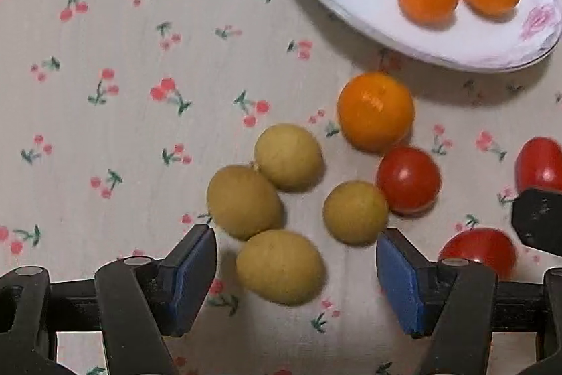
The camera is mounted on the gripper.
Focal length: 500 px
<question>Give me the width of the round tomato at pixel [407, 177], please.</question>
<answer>1.0 inches</answer>
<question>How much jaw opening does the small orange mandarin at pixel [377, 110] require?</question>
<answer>1.3 inches</answer>
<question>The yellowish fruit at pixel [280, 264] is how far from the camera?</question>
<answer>6.7 inches</answer>
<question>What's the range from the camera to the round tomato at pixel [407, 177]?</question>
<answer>7.9 inches</answer>
